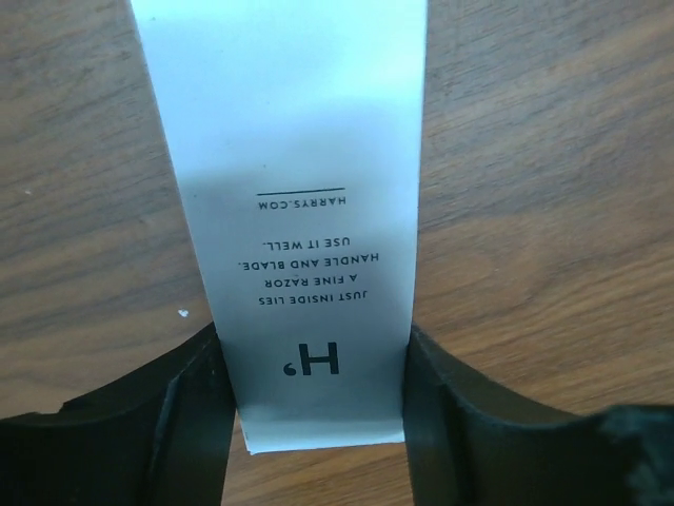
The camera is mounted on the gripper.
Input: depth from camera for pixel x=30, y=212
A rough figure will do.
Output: Seen from the camera, pixel x=30, y=212 lies at a depth of 0.13 m.
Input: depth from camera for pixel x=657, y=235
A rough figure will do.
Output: Seen from the camera, pixel x=657, y=235 lies at a depth of 0.15 m.
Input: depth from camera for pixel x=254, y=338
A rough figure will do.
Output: Seen from the camera, pixel x=254, y=338 lies at a depth of 0.11 m.
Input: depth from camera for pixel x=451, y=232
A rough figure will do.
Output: Seen from the camera, pixel x=451, y=232 lies at a depth of 0.14 m.
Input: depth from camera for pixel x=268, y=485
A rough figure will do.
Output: Seen from the camera, pixel x=268, y=485 lies at a depth of 0.20 m.
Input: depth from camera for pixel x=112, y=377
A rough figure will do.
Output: Seen from the camera, pixel x=112, y=377 lies at a depth of 0.16 m.
